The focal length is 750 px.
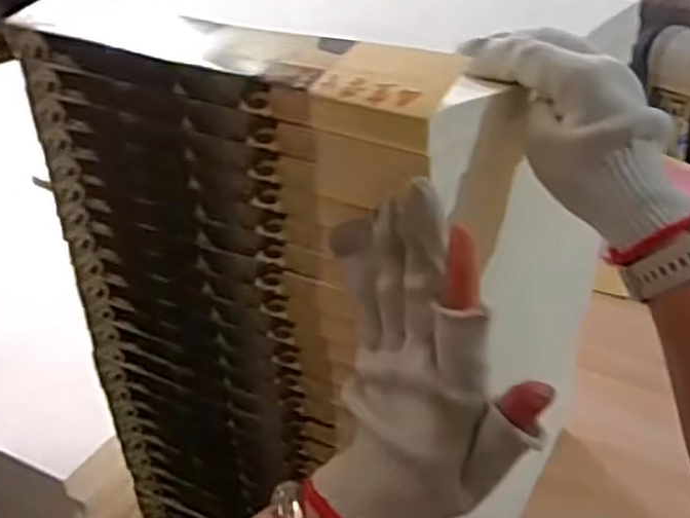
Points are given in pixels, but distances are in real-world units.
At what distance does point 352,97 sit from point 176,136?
0.114 metres

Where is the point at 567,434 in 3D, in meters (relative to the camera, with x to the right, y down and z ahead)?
(0.250, 0.197, 0.810)

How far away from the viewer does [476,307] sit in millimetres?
318

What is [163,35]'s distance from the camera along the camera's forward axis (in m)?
0.468

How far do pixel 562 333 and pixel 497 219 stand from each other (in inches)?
21.14

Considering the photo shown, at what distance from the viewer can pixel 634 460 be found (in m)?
0.739

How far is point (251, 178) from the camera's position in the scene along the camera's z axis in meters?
0.401

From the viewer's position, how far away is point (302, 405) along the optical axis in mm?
458

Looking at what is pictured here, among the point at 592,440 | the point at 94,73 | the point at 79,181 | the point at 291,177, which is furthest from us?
the point at 592,440

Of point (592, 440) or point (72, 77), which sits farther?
point (592, 440)

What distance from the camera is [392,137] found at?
0.339m

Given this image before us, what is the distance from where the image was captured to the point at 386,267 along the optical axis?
0.349m

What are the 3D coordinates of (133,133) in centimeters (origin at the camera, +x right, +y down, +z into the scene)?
(-11.1, -6.7, 43.5)

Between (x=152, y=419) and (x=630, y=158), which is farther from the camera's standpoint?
(x=152, y=419)

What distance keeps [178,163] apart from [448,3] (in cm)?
22.9

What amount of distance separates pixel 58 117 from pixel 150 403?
19.9 centimetres

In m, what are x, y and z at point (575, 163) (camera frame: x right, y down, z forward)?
(0.114, -0.047, 0.363)

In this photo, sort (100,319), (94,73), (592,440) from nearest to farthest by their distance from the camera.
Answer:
(94,73)
(100,319)
(592,440)

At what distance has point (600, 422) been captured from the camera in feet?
2.545

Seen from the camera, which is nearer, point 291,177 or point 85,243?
point 291,177

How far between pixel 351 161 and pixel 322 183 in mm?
24

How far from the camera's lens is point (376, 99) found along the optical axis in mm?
341

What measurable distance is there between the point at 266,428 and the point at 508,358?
1.833 ft
